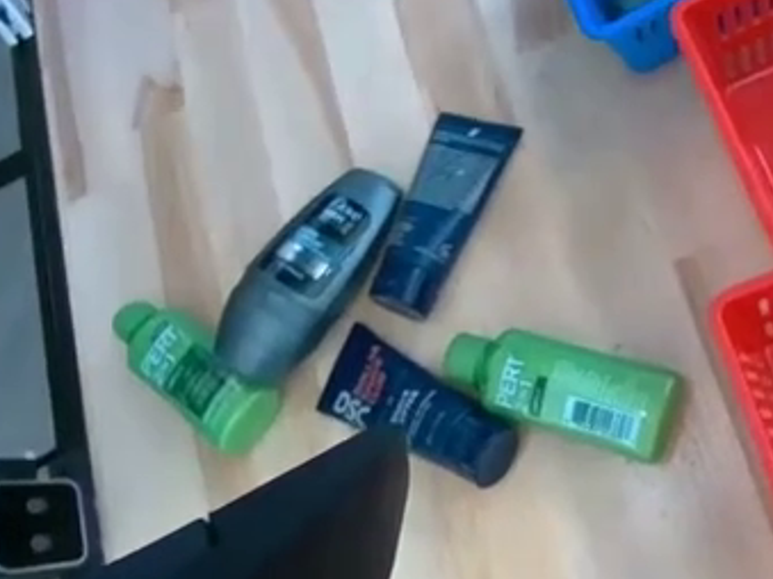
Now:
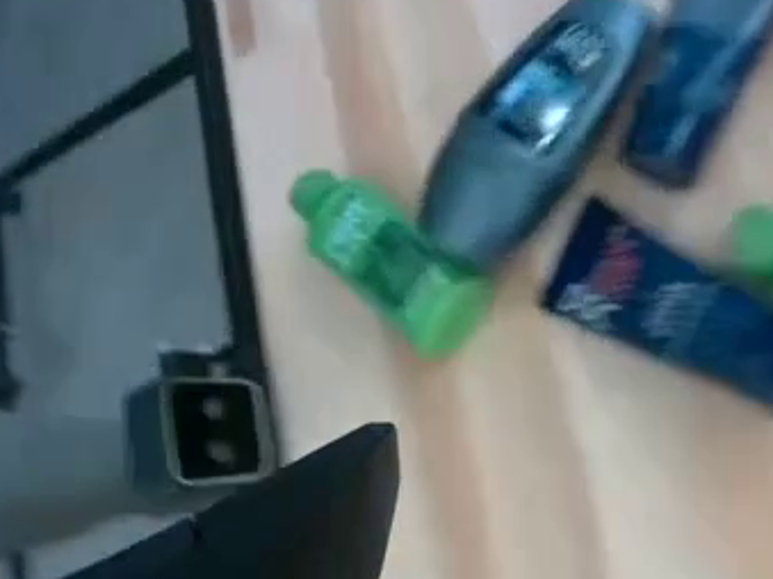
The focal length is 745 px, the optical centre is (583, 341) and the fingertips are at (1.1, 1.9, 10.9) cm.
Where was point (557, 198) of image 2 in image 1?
[329, 326]
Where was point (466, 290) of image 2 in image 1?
[258, 399]
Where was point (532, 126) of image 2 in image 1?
[305, 275]
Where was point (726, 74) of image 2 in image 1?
[448, 238]
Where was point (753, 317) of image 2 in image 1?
[462, 415]
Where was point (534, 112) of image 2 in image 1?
[306, 265]
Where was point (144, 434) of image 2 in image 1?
out of view
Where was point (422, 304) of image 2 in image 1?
[222, 412]
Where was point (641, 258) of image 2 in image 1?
[385, 373]
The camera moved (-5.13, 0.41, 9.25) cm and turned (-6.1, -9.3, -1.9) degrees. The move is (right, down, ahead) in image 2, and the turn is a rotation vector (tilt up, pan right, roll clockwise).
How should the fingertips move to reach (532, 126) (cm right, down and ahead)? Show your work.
Same point in image 1: (305, 275)
Lens distortion: small
Corrected for the turn = (305, 275) rotated by (6.1, 9.3, 1.9) degrees = (436, 192)
Parallax in x = 436 - 532 = -96 px
Pixels from centre = 436 - 583 = -147 px
Depth = (focal length * move right - pixels from centre * move ahead) / parallax = (745 * (-5.13) - (-147) * 9.25) / (-96) = (-3821.85 - (-1359.75)) / (-96) = -2462.1 / (-96) = 25.6 cm
Right of the camera = (x - centre x) * depth / focal length = (532 - 583) * 25.6 / 745 = -1.8 cm
Down from the camera = (y - centre y) * depth / focal length = (126 - 341) * 25.6 / 745 = -7.4 cm
Offset = (right, down, depth) - fingertips = (-1.8, -7.4, 25.6) - (1.1, 1.9, 10.9) = (-2.9, -9.3, 14.7) cm
If I closed now, would that point be between the fingertips? no
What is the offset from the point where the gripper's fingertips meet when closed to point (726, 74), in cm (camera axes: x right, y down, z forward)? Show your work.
Same point in image 1: (448, 238)
Lens distortion: small
Corrected for the turn = (448, 238) rotated by (6.1, 9.3, 1.9) degrees = (574, 155)
Parallax in x = 574 - 726 = -152 px
Pixels from centre = 574 - 583 = -9 px
Depth = (focal length * move right - pixels from centre * move ahead) / parallax = (745 * (-5.13) - (-9) * 9.25) / (-152) = (-3821.85 - (-83.25)) / (-152) = -3738.6 / (-152) = 24.6 cm
Right of the camera = (x - centre x) * depth / focal length = (726 - 583) * 24.6 / 745 = 4.7 cm
Down from the camera = (y - centre y) * depth / focal length = (74 - 341) * 24.6 / 745 = -8.8 cm
Offset = (right, down, depth) - fingertips = (4.7, -8.8, 24.6) - (1.1, 1.9, 10.9) = (3.6, -10.7, 13.7) cm
If I closed now, would that point be between the fingertips? no
